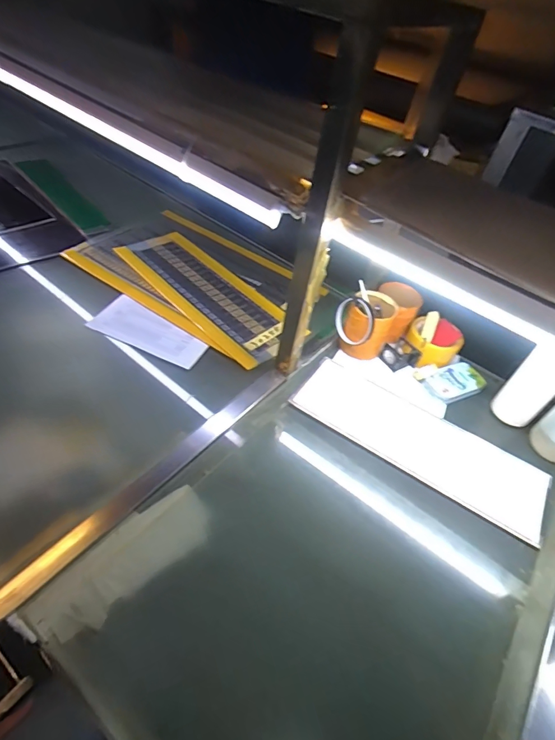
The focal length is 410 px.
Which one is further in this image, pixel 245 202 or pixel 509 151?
pixel 509 151

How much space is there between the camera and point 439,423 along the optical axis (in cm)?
69.5

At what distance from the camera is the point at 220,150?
0.582 metres

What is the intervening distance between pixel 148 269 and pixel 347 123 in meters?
0.555

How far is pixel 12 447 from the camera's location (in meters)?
0.604

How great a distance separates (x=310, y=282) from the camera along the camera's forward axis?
1.907 ft

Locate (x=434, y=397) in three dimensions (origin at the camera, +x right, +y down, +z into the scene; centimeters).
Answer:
(27.7, 4.8, 72.6)

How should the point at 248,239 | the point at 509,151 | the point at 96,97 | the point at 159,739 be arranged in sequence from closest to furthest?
the point at 159,739, the point at 96,97, the point at 248,239, the point at 509,151

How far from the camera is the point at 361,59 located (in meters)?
0.413

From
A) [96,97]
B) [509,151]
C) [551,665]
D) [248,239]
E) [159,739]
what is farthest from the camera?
[509,151]

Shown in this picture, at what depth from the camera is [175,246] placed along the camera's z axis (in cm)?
92.4

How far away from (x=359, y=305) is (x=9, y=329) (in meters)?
0.621

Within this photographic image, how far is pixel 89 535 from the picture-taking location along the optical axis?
0.497 metres

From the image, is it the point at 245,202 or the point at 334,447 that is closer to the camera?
the point at 245,202

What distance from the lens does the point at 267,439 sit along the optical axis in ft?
2.085

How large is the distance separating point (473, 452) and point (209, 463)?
16.47 inches

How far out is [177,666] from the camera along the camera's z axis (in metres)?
0.444

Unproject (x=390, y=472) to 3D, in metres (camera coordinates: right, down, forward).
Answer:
(0.169, 0.154, 0.615)

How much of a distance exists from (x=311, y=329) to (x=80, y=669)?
24.58 inches

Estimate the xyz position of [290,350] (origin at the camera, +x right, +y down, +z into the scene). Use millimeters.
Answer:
(22, -32, 674)

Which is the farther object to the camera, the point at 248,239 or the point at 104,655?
the point at 248,239

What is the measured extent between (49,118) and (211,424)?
1.089 m

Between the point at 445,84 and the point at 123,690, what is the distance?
2.828ft
